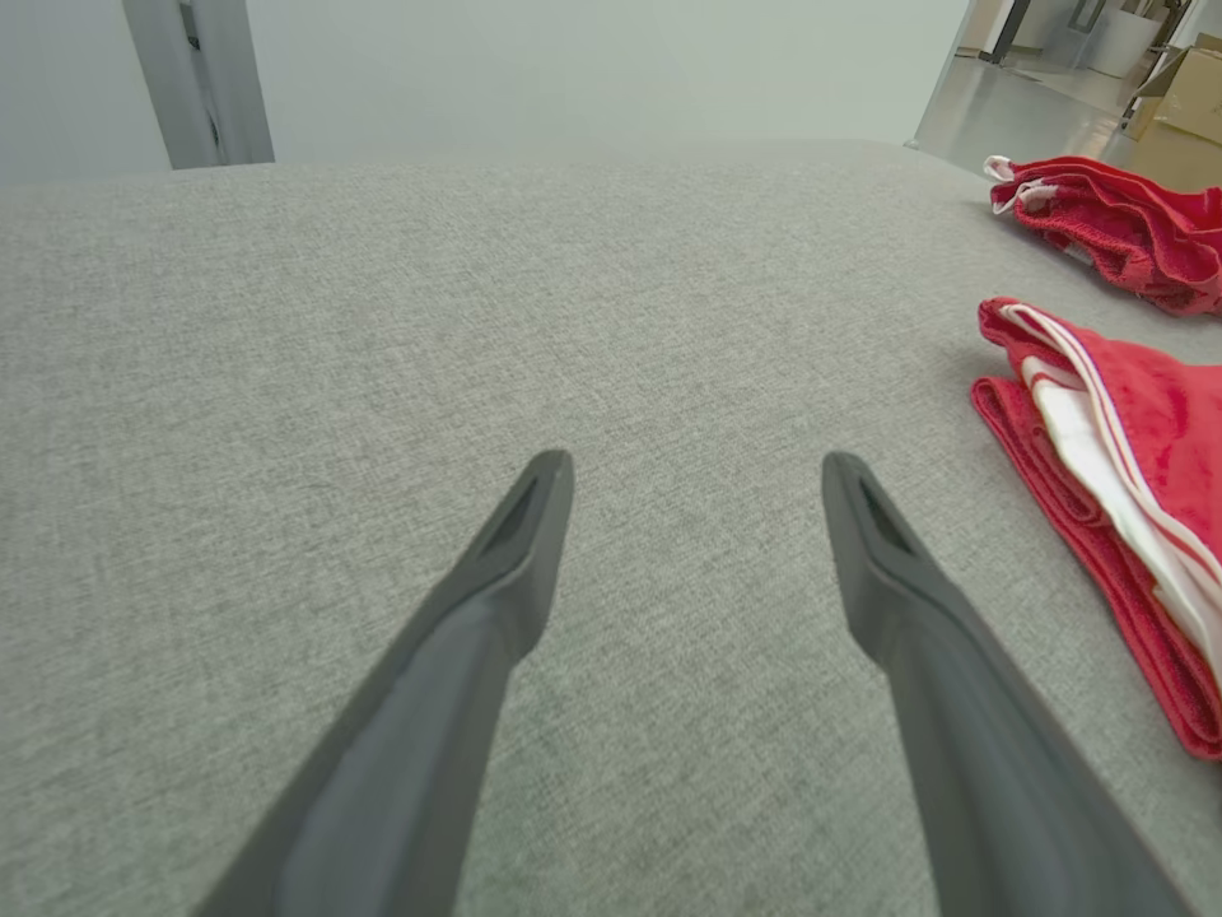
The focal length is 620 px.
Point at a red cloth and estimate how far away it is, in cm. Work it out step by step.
Position in the image: (1156, 237)
Edges: (1123, 288), (1148, 180)
Span in the image = sqrt((1148 - 1123)^2 + (288 - 180)^2) = 111 px
Actual span: about 5.6 cm
Depth = focal length * actual span / span in the image = 620 * 5.6 / 111 = 31.3 cm
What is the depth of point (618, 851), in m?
0.106
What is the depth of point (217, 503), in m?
0.134
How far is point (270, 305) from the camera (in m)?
0.186
